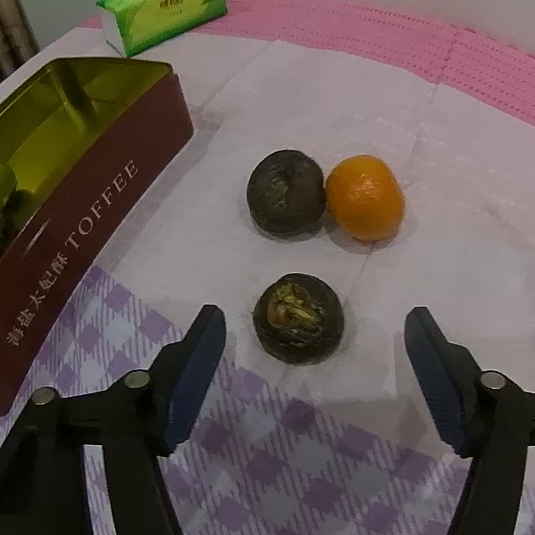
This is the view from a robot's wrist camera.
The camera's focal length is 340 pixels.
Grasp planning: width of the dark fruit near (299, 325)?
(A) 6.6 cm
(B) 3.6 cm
B
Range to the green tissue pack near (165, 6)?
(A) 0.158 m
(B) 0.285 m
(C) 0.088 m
B
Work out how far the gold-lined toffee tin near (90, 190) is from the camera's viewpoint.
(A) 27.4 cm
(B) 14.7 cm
B
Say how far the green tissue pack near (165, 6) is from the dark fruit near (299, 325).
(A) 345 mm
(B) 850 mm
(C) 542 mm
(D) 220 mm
A
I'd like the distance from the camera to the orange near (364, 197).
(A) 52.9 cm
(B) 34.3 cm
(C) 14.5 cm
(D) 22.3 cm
C
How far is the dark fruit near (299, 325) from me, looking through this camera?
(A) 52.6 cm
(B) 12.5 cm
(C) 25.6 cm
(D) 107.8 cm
B
